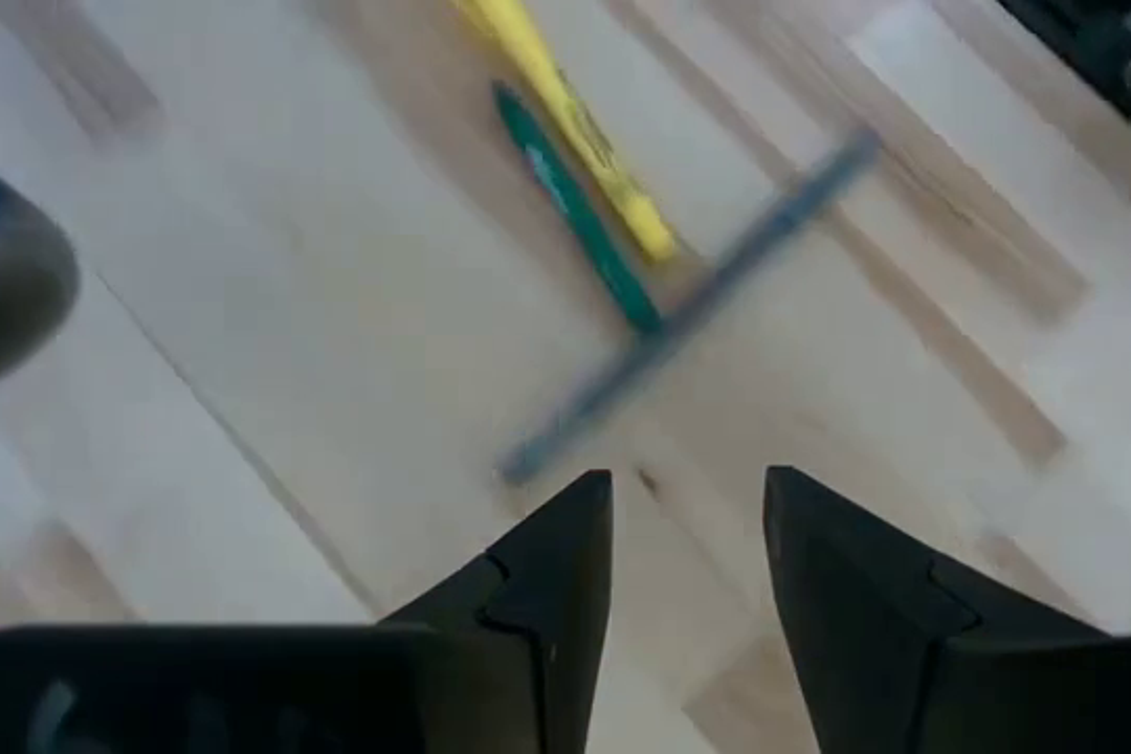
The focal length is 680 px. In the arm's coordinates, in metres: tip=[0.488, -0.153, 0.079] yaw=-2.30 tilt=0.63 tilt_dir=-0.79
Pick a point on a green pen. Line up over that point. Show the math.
Green pen: at (574, 210)
Where the gripper would land: (658, 534)
Offset right in the picture: about -0.024 m
Offset up in the picture: about 0.091 m
Picture right, in the arm's axes = (cos(yaw), sin(yaw)) = (cos(-2.30), sin(-2.30)) = (-0.666, -0.746)
Picture up, in the arm's axes = (-sin(yaw), cos(yaw)) = (0.746, -0.666)
Move = offset right * picture right + offset up * picture up = -0.024 * (-0.666, -0.746) + 0.091 * (0.746, -0.666) = (0.084, -0.043) m
Goal = tip + move = (0.488, -0.153) + (0.084, -0.043) = (0.572, -0.196) m
Distance to move = sqrt(0.084^2 + (-0.043)^2) = 0.094 m
Already lined up (within 0.02 m)? 0.094 >= 0.02, so no
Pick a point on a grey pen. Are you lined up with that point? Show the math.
Grey pen: at (688, 304)
Where the gripper would land: (658, 534)
Offset right in the picture: about 0.009 m
Offset up in the picture: about 0.065 m
Picture right, in the arm's axes = (cos(yaw), sin(yaw)) = (cos(-2.30), sin(-2.30)) = (-0.666, -0.746)
Picture up, in the arm's axes = (-sin(yaw), cos(yaw)) = (0.746, -0.666)
Move = offset right * picture right + offset up * picture up = 0.009 * (-0.666, -0.746) + 0.065 * (0.746, -0.666) = (0.042, -0.050) m
Goal = tip + move = (0.488, -0.153) + (0.042, -0.050) = (0.530, -0.203) m
Distance to move = sqrt(0.042^2 + (-0.050)^2) = 0.065 m
Lined up (within 0.02 m)? 0.065 >= 0.02, so no
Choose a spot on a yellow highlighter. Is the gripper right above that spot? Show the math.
Yellow highlighter: at (564, 116)
Where the gripper would land: (658, 534)
Offset right in the picture: about -0.028 m
Offset up in the picture: about 0.120 m
Picture right, in the arm's axes = (cos(yaw), sin(yaw)) = (cos(-2.30), sin(-2.30)) = (-0.666, -0.746)
Picture up, in the arm's axes = (-sin(yaw), cos(yaw)) = (0.746, -0.666)
Move = offset right * picture right + offset up * picture up = -0.028 * (-0.666, -0.746) + 0.120 * (0.746, -0.666) = (0.108, -0.059) m
Goal = tip + move = (0.488, -0.153) + (0.108, -0.059) = (0.596, -0.212) m
Distance to move = sqrt(0.108^2 + (-0.059)^2) = 0.123 m
Lined up (within 0.02 m)? 0.123 >= 0.02, so no
